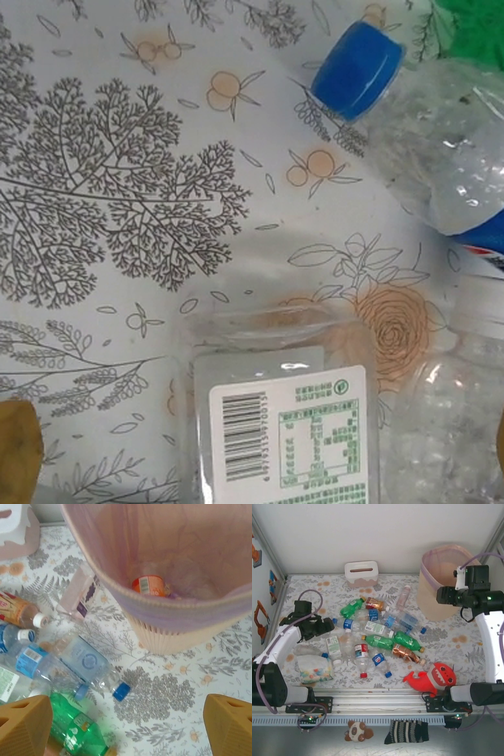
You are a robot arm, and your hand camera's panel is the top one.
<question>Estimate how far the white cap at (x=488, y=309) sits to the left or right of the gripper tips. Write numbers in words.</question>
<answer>eight centimetres to the right</answer>
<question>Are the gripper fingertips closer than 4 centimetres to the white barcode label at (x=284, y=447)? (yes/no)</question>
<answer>no</answer>
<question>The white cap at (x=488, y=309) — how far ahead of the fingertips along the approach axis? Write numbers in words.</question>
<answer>nine centimetres</answer>
